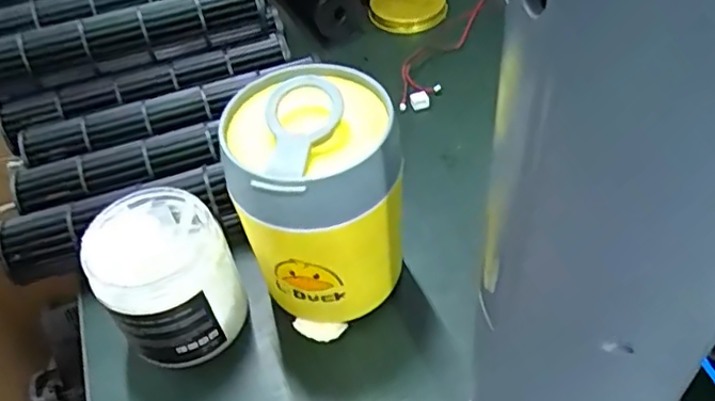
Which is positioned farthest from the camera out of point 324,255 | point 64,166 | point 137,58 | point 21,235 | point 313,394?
point 137,58

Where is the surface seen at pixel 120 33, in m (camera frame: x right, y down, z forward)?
(-0.187, -0.131, 0.512)

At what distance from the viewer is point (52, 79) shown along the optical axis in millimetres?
502

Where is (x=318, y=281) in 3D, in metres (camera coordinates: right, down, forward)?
(-0.021, 0.044, 0.353)

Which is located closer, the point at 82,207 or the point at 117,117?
the point at 82,207

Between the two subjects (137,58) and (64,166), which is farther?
(137,58)

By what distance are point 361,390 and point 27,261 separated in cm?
23.1

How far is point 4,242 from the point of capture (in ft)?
1.34

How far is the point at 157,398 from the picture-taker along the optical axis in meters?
0.37

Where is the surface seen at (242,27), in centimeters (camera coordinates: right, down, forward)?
(-9.4, -14.2, 53.2)

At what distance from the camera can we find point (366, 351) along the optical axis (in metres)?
0.38

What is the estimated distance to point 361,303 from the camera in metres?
0.38

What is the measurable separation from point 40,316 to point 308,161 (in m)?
0.95

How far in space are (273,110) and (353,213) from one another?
0.07 meters

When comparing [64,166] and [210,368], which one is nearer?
[210,368]

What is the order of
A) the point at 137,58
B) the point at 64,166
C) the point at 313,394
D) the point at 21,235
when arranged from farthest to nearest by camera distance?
the point at 137,58
the point at 64,166
the point at 21,235
the point at 313,394

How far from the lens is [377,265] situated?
1.172 feet

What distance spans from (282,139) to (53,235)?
0.630 ft

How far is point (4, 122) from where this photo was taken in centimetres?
50.8

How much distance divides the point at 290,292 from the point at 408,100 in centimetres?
21.9

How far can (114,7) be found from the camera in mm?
511

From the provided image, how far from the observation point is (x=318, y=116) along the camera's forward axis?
0.32 metres

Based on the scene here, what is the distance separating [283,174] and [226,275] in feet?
0.31
